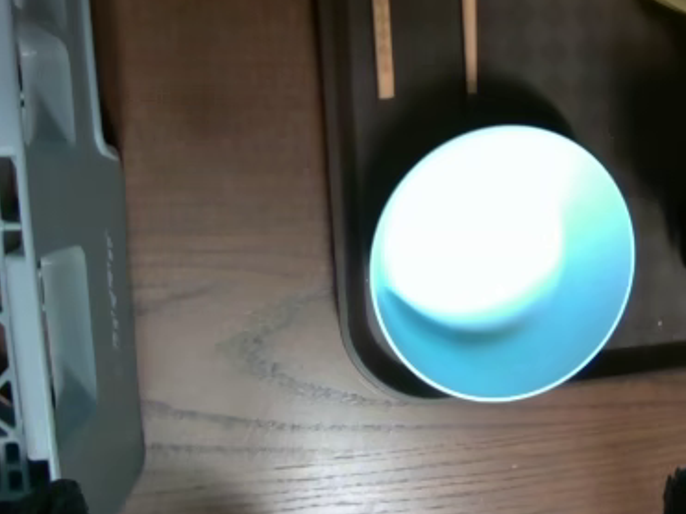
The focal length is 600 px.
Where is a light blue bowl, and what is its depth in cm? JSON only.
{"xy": [492, 341], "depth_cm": 30.2}
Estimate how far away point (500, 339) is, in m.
0.302
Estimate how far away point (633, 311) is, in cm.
32.3
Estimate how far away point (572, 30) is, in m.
0.289
